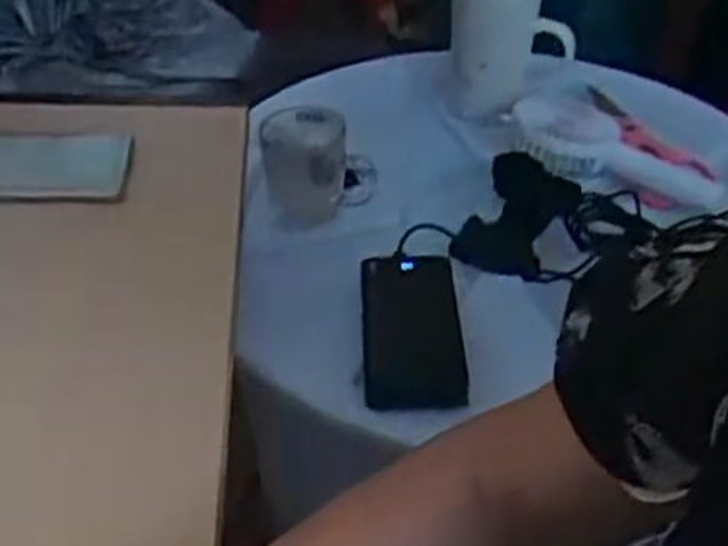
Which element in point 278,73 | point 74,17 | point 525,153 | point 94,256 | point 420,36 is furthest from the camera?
point 420,36

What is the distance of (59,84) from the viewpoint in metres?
1.298

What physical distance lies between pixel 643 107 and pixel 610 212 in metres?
0.194

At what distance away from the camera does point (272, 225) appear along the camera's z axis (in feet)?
2.838

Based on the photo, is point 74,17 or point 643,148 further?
point 74,17

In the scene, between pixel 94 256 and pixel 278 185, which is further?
pixel 278 185

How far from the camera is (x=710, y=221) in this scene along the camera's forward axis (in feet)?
2.820

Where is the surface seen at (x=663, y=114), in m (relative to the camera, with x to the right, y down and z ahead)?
(0.307, -0.162, 1.014)

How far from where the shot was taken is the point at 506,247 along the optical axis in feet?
2.859

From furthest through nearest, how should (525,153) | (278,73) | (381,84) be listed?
(278,73), (381,84), (525,153)

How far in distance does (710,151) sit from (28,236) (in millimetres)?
669

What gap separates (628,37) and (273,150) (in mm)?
1076

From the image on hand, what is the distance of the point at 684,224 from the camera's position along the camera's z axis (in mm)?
857

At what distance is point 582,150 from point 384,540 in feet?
1.895

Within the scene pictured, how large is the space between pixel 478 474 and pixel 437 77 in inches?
26.48

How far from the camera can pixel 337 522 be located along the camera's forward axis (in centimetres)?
44.0

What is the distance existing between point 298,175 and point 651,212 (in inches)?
12.30

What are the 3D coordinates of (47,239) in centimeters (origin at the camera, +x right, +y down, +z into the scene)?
(-23.0, -2.4, 70.0)

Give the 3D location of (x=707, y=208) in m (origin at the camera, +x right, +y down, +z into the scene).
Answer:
(0.301, -0.056, 0.869)

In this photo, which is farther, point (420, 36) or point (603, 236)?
point (420, 36)

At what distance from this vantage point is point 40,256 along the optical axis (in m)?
0.697

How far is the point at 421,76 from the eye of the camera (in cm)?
104.2

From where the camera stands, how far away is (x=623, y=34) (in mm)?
1739
